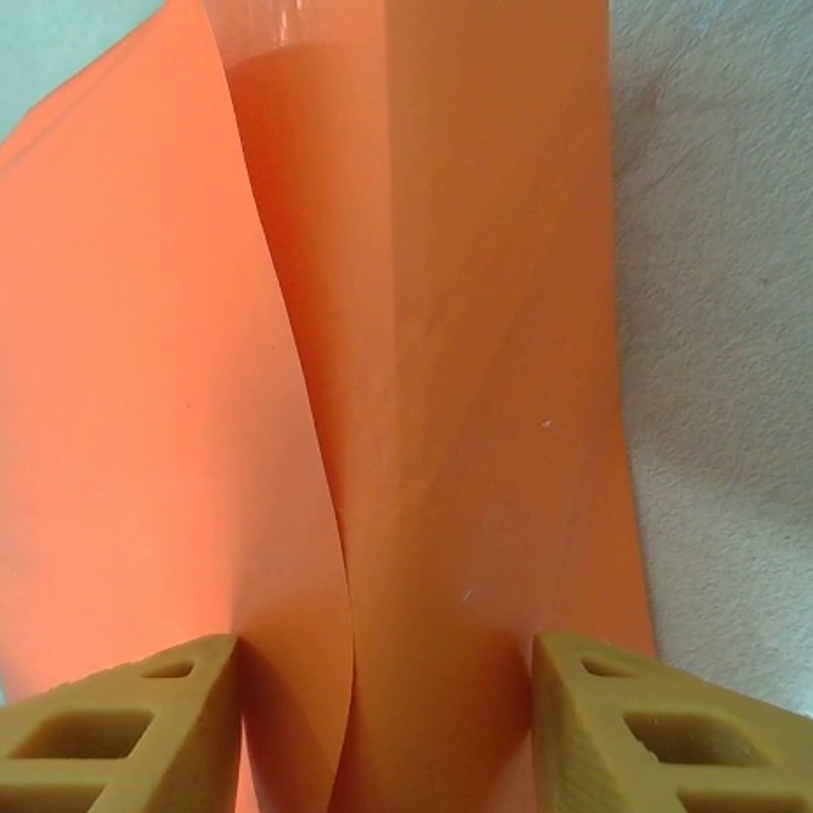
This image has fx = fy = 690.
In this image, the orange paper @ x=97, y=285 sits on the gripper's left.
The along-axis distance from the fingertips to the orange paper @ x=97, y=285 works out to 33 millimeters.
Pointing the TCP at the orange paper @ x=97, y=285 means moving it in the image up.
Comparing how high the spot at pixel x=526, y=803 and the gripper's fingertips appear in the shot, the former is lower.
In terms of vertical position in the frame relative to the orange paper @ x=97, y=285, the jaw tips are further down.
